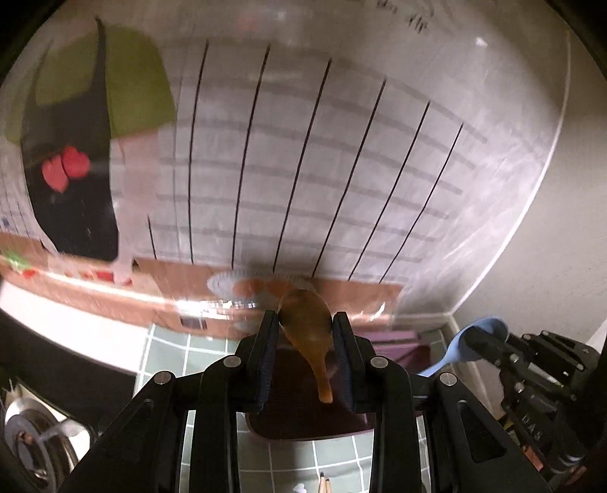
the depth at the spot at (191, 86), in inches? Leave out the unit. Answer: 4.3
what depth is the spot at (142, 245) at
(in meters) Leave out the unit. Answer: 0.186
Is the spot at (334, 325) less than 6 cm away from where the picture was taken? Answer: no
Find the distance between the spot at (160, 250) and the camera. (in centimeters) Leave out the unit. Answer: 19.3
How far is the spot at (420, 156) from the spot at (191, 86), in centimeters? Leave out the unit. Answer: 18.0
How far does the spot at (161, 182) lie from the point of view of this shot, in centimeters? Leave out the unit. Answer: 15.2
